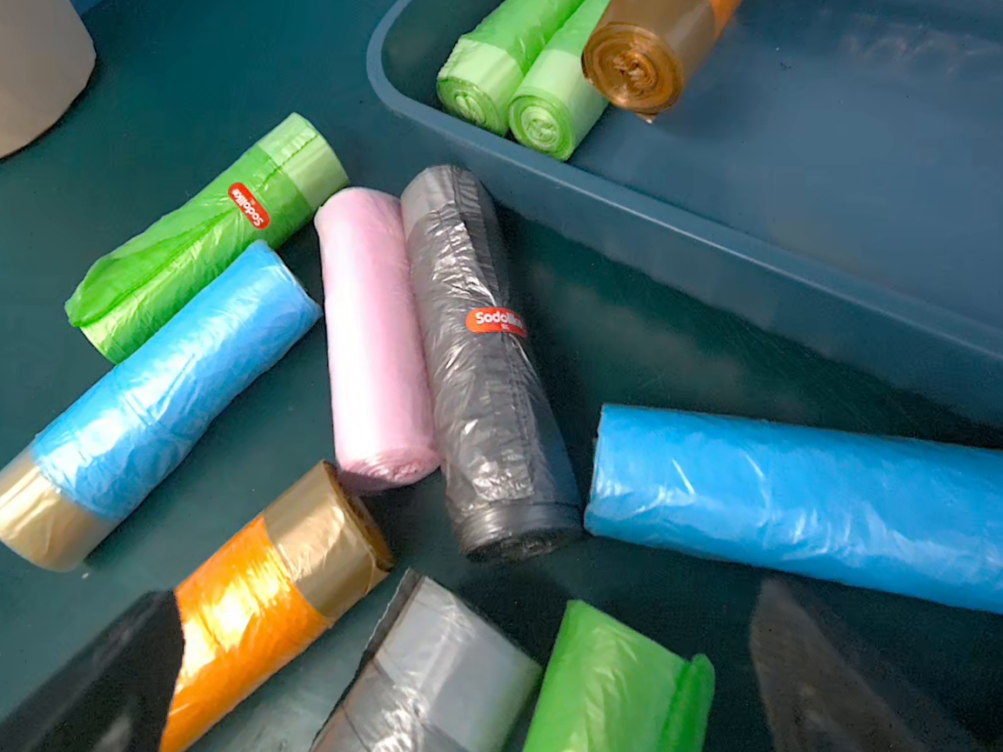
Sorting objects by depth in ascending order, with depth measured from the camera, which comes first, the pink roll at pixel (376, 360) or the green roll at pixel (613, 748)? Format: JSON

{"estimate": "the green roll"}

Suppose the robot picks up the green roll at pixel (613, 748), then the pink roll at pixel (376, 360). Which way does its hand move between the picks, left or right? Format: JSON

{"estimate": "left"}

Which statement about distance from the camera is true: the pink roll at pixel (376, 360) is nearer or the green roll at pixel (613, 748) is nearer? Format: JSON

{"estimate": "the green roll is nearer"}

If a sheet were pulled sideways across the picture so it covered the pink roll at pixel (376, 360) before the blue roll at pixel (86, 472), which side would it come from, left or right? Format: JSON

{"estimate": "right"}

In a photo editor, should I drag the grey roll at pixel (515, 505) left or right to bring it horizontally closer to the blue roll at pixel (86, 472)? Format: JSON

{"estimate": "left"}

